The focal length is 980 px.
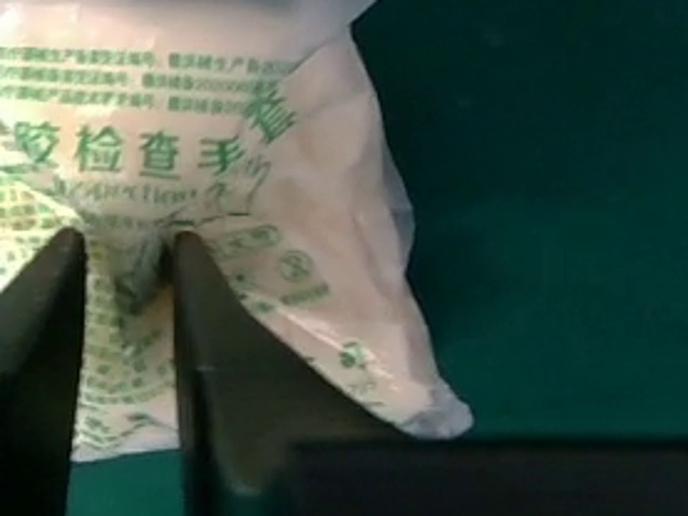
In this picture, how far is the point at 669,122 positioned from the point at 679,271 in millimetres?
28

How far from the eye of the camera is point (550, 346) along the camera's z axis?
7.24 inches

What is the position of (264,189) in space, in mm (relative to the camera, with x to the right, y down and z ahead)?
(-11, -10, 136)

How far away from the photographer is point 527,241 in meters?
0.173

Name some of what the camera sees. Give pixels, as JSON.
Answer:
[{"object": "clear packet", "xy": [120, 105]}]

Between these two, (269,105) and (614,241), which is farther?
(614,241)

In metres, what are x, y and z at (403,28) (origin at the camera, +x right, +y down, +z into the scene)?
(0.009, -0.036, 0.152)

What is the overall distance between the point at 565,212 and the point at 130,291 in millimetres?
75

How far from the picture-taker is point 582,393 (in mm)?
190

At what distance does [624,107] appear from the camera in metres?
0.161

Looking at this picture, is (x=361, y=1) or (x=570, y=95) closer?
(x=361, y=1)

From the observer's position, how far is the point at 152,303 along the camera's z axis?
142 mm

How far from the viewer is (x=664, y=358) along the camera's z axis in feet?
0.612

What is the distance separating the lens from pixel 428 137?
0.161 m

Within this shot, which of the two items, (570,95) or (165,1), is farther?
(570,95)

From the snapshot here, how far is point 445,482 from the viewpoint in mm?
35

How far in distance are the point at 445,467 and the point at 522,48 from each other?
0.129 meters

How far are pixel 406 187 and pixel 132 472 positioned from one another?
8.1cm
